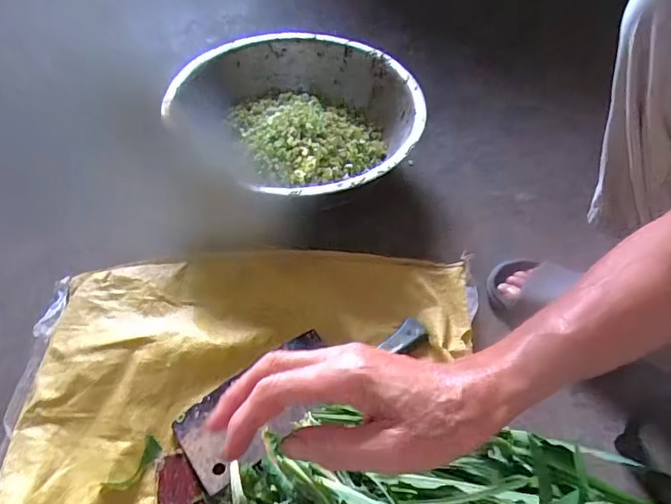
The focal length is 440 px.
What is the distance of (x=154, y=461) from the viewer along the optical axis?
43.2 centimetres

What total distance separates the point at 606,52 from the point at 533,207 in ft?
1.266

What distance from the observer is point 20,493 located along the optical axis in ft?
1.246

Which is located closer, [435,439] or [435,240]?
[435,439]

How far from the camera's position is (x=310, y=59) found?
2.380ft

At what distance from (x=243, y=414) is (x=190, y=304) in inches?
12.89

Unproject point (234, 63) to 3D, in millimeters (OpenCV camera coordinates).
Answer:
(-160, -298, 695)

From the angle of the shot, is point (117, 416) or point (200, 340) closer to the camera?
point (117, 416)

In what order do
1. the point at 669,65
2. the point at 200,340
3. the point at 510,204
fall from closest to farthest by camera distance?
1. the point at 669,65
2. the point at 200,340
3. the point at 510,204

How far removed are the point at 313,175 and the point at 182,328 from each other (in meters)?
0.272

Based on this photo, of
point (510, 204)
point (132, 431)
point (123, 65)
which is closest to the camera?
point (132, 431)

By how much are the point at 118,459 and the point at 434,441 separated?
34.7 centimetres

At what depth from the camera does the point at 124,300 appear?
0.508 meters

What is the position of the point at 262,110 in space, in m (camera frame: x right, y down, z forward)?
(-0.113, -0.219, 0.679)

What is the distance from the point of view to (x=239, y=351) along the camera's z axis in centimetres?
49.3

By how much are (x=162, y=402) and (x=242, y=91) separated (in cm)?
48.2

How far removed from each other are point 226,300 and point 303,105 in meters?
0.326

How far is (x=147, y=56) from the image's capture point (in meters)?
1.033

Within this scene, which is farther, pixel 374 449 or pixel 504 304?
pixel 504 304

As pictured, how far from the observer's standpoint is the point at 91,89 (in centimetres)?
111.0

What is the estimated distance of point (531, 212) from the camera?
68.0 centimetres

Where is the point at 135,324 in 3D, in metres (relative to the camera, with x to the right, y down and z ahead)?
(-0.225, 0.081, 0.490)

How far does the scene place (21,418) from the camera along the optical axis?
41.9cm
